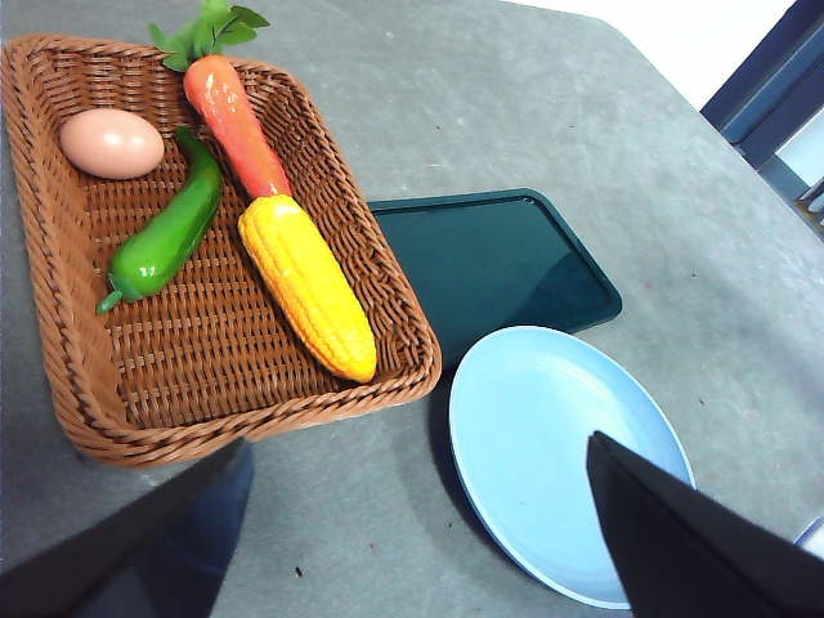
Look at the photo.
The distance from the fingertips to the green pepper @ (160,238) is 27 centimeters.
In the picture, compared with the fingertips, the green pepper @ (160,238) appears higher.
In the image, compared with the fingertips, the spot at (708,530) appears lower.
